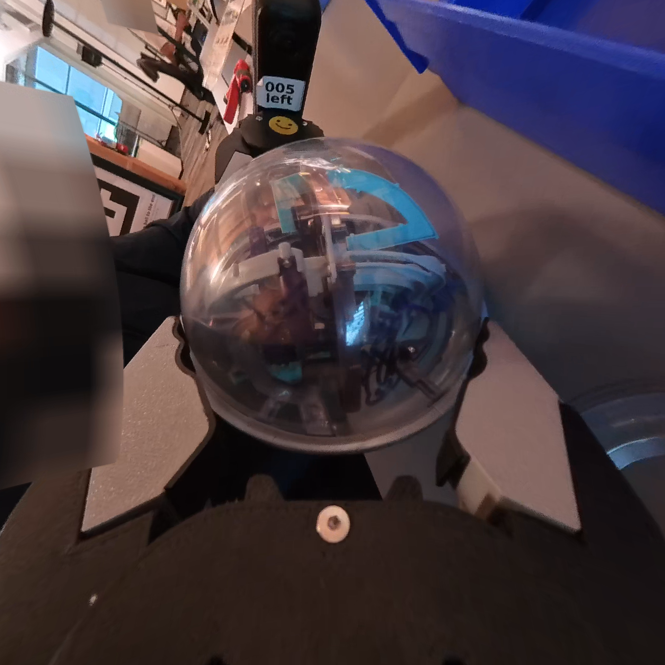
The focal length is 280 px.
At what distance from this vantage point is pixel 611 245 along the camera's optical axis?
5.54 inches

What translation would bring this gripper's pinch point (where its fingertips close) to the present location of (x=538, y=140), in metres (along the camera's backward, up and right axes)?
(-0.015, 0.101, 0.124)

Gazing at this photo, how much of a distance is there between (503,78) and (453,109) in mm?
116

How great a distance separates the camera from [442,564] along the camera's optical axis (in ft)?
0.148

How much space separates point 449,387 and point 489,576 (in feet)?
0.243

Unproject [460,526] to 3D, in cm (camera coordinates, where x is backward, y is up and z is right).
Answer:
(-5.0, -3.5, 2.3)

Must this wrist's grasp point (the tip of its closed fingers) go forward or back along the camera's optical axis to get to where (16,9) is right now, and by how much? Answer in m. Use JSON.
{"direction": "forward", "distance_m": 4.232}

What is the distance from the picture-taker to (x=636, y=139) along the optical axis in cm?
9.4

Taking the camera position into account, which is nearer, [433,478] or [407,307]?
[407,307]

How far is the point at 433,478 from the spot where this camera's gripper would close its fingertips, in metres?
0.130

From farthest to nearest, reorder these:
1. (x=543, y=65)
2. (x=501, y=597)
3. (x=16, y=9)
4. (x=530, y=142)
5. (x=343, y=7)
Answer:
(x=16, y=9)
(x=343, y=7)
(x=530, y=142)
(x=543, y=65)
(x=501, y=597)

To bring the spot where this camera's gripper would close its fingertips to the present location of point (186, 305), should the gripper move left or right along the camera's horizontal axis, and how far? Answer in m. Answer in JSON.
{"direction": "left", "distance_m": 0.060}

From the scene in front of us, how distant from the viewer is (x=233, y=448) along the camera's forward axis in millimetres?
356

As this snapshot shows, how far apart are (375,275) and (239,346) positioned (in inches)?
2.35

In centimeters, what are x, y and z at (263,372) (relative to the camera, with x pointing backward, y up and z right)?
(-10.9, -1.6, -2.7)

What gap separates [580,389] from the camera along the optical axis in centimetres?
13.9

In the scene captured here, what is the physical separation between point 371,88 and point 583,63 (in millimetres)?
302

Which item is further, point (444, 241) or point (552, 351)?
point (552, 351)

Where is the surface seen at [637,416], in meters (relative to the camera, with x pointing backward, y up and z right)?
(-0.123, -0.037, 0.134)

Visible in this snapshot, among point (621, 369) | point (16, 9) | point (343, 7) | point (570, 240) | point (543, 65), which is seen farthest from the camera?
point (16, 9)

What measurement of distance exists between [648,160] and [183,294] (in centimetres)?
18.2

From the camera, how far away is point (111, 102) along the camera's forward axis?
4.853m

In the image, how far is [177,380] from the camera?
0.282ft

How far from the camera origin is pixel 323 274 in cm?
10.5

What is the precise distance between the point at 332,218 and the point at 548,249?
0.438 ft

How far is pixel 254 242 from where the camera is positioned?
11.1 cm

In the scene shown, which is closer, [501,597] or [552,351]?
[501,597]
